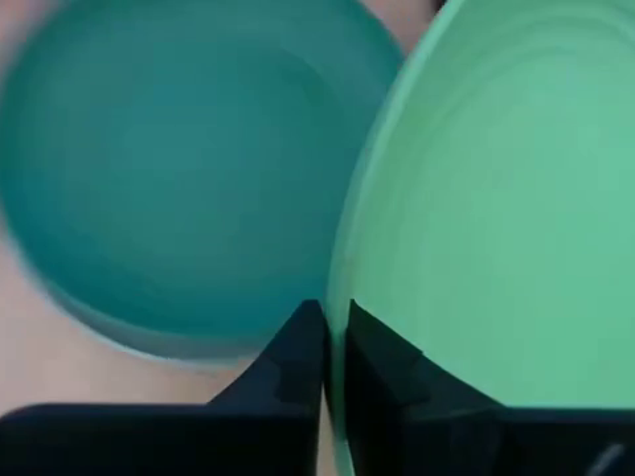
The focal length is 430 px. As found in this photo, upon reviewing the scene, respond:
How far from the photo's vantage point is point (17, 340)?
0.22 meters

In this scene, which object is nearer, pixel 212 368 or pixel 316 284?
pixel 212 368

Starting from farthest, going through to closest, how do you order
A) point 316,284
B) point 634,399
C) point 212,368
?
point 316,284, point 212,368, point 634,399

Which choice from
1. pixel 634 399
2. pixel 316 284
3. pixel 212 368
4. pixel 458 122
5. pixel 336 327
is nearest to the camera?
pixel 336 327

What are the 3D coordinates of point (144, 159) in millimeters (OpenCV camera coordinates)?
(-108, -49, 260)

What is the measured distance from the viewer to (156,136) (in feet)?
0.87

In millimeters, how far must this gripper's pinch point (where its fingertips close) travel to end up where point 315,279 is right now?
146

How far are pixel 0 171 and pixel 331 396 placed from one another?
9.54 inches

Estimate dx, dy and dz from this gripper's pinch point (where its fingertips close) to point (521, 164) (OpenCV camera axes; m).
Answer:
(0.067, -0.045, 0.041)

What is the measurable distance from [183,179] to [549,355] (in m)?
0.21

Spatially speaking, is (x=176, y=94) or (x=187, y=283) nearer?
(x=187, y=283)

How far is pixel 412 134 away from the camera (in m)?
0.13

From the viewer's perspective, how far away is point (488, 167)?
0.473 feet

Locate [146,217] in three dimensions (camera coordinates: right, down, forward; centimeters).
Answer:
(-10.3, -1.2, 24.9)

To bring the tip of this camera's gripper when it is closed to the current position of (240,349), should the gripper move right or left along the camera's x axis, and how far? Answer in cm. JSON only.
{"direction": "left", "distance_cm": 4.3}

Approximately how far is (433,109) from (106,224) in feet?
0.64

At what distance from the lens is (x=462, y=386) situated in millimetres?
65

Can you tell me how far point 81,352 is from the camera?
228mm

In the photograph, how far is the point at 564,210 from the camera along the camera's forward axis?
0.534 ft

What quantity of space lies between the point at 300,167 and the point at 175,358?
0.14m

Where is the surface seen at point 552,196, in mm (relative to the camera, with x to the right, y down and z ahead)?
(83, -15, 159)

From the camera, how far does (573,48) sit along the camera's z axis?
15.0 centimetres

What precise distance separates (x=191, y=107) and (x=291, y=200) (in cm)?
9.1

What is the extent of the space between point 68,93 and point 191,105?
74 millimetres

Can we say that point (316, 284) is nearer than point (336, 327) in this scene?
No

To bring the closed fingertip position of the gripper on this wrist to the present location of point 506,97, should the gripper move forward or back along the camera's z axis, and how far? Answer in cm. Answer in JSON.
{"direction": "forward", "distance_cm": 3.2}

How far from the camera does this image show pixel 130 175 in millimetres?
254
